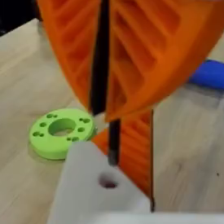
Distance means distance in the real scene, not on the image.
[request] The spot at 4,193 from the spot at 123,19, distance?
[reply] ~31.0 centimetres
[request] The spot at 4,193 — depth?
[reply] ~36.7 centimetres
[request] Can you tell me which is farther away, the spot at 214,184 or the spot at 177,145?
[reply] The spot at 177,145
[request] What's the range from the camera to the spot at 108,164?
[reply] ~11.5 centimetres
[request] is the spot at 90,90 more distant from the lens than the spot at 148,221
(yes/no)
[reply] Yes
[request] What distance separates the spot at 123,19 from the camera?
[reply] ~11.9 centimetres
